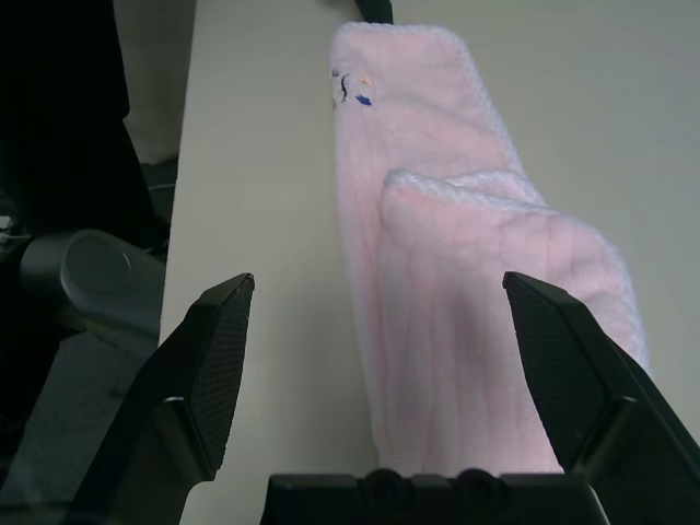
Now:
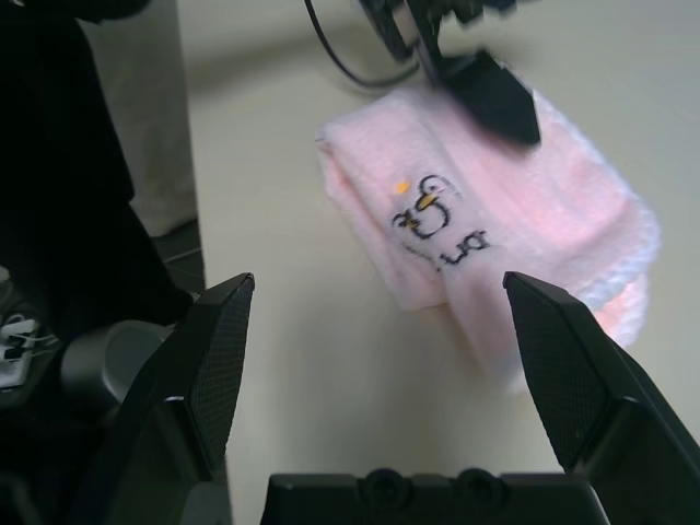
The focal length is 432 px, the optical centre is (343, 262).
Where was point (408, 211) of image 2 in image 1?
moved
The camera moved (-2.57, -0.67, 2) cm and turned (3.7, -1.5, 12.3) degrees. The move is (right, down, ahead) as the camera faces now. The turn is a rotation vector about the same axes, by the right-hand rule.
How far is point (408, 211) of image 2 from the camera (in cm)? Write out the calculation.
Same point in image 1: it moved, so can't triangulate
Depth by eye ≈ 24.2 cm
